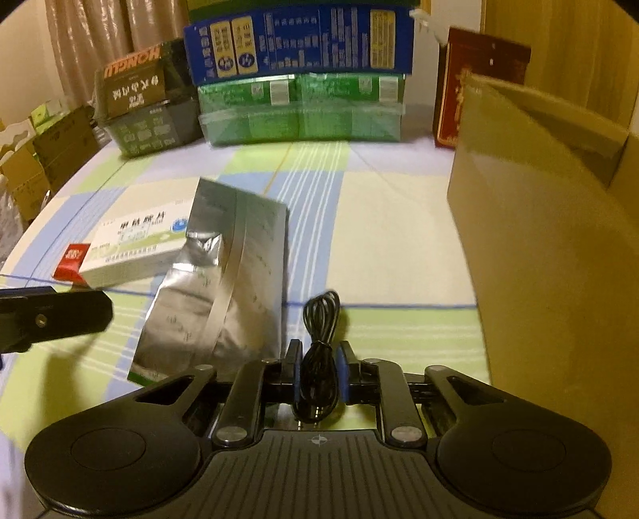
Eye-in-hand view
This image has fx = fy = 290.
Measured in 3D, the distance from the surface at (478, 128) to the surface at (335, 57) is 8 inches.
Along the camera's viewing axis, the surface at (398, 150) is 14 inches out.
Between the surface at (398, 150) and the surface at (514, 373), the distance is 12 inches.
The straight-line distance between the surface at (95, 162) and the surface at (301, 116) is 17 inches.
